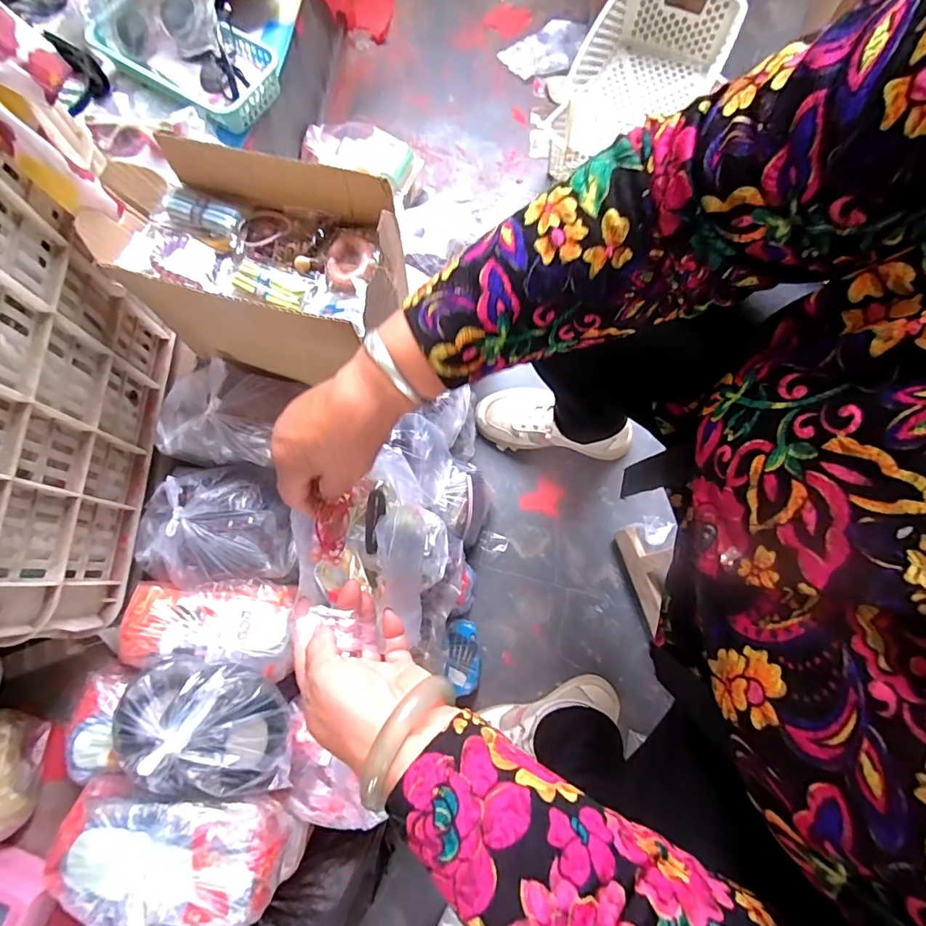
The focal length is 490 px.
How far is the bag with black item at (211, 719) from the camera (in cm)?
45.9
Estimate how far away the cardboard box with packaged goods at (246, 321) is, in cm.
49.4
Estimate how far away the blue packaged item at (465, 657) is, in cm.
68.4
